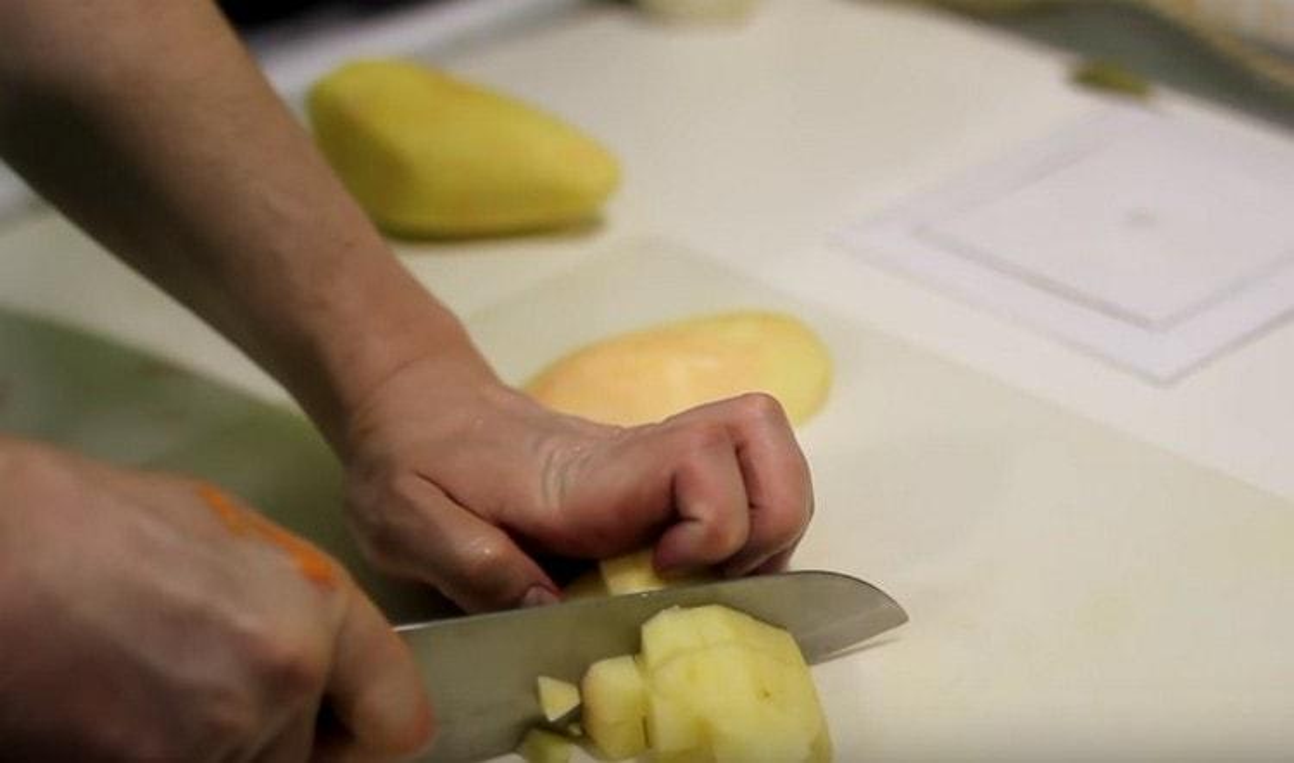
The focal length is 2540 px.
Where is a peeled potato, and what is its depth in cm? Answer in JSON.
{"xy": [452, 154], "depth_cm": 89.9}
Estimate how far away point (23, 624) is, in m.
0.542
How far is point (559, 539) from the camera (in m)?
0.689
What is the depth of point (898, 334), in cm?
83.2
